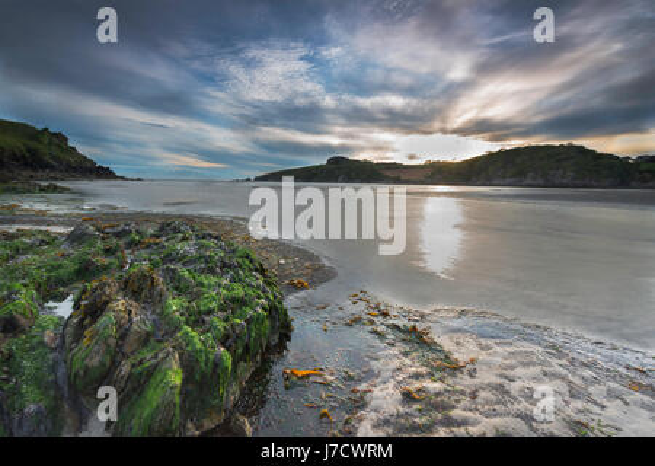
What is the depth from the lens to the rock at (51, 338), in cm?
271.4
